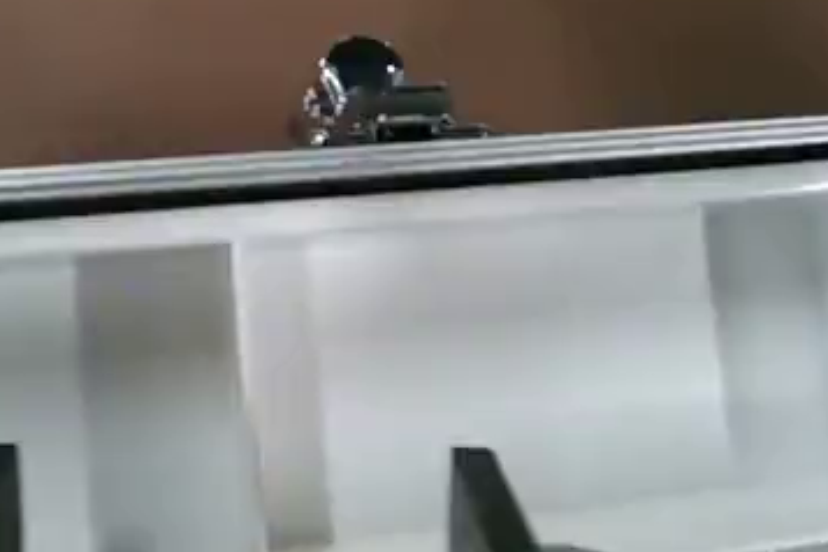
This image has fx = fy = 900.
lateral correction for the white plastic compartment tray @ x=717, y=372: right
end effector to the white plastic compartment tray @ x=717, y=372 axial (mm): 47
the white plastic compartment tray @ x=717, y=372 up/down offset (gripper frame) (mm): 2 up
